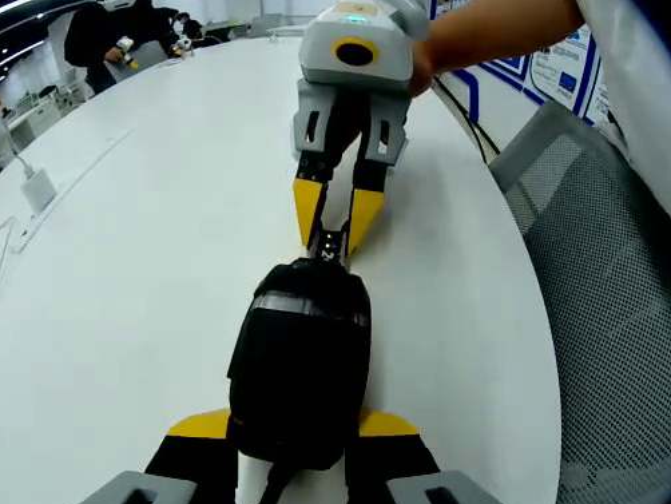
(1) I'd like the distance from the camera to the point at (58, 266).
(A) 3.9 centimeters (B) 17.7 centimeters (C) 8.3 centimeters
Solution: (B)
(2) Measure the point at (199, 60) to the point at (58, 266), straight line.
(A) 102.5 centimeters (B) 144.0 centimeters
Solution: (A)
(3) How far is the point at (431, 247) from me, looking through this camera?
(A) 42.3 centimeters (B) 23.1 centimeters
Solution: (B)
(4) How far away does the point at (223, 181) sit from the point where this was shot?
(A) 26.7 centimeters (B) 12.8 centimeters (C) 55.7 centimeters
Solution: (A)
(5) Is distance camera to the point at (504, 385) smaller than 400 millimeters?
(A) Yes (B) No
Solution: (A)
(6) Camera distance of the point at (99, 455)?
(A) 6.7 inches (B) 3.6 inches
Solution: (B)
